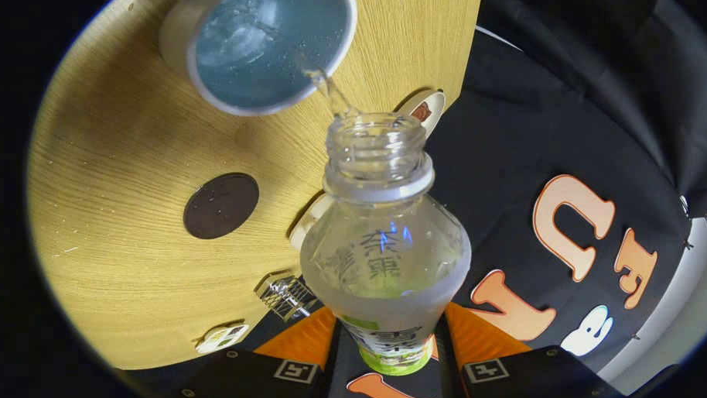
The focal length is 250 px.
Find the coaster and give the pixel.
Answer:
[220,205]

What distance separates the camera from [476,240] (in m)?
0.61

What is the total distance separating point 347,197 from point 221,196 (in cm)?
24.7

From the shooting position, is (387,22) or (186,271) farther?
(186,271)

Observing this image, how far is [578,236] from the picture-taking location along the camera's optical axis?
1.784 feet

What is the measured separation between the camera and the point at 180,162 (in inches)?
7.46

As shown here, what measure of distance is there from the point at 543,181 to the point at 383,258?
776mm

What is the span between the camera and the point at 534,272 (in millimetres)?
552

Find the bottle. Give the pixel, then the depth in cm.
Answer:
[384,246], 7.6 cm

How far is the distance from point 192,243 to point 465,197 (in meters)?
0.64

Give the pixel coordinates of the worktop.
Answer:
[124,138]

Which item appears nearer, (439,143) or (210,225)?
(210,225)

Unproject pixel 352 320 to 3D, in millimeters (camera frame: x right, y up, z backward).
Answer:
(-2, -53, -87)

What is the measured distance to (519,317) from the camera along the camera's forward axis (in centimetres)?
52.8

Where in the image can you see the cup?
(264, 37)

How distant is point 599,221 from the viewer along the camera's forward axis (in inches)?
20.93

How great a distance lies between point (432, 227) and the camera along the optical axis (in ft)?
0.26

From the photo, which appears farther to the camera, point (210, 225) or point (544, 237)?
point (544, 237)

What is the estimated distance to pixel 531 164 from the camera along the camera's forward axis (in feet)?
2.06

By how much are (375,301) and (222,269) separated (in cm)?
37.9

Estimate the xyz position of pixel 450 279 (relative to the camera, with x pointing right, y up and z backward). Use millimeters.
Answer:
(31, -31, -76)
